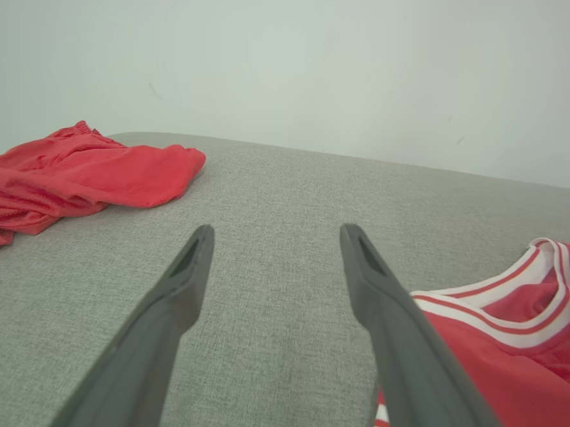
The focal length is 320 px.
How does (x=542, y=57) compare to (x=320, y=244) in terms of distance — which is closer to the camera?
(x=320, y=244)

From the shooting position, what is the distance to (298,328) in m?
0.199

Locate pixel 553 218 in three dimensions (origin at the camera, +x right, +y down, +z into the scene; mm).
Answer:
(295, 6, 344)

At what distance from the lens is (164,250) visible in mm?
241

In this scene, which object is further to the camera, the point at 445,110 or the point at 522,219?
the point at 445,110

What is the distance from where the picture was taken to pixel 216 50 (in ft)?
1.822

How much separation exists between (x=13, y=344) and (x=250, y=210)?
19.6 cm

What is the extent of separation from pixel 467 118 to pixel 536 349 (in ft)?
1.614

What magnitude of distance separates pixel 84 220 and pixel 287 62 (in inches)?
17.23

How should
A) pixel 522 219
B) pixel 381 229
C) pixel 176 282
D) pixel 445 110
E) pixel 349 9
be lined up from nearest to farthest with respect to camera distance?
pixel 176 282 < pixel 381 229 < pixel 522 219 < pixel 349 9 < pixel 445 110

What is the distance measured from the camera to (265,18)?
52.6cm

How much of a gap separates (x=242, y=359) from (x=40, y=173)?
0.269m

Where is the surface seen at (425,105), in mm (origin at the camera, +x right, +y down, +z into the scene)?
(252, -193, 574)

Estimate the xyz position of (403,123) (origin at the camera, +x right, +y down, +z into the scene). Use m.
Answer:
(0.219, -0.167, 0.593)

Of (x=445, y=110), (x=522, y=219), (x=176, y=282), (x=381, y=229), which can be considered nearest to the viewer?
(x=176, y=282)

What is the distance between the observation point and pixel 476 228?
0.307m

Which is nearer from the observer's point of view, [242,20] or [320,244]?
[320,244]

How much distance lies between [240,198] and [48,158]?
0.199m

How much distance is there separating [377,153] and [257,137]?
0.238 m

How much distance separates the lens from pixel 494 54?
1.717 ft

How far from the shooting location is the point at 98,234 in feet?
0.822

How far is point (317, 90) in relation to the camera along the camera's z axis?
576 millimetres

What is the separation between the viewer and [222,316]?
0.656ft
